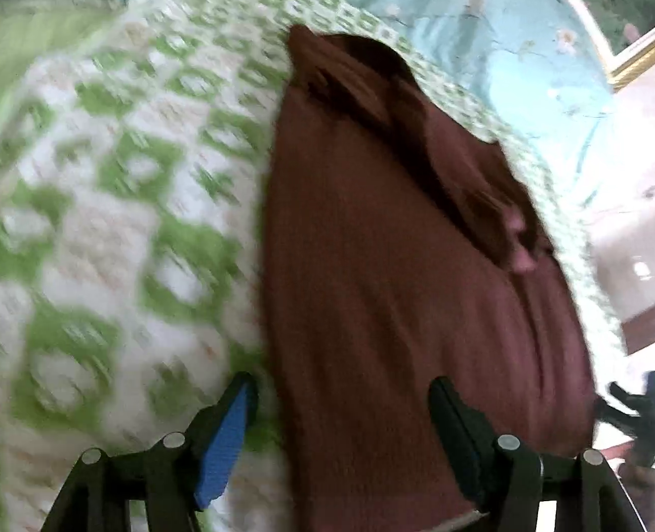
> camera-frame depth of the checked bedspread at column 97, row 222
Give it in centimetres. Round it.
11 cm
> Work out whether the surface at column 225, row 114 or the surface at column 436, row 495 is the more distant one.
the surface at column 225, row 114
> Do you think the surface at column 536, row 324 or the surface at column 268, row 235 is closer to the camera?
the surface at column 268, row 235
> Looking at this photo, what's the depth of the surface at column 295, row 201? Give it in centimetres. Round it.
17 cm
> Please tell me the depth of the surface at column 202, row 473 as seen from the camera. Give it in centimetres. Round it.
6 cm
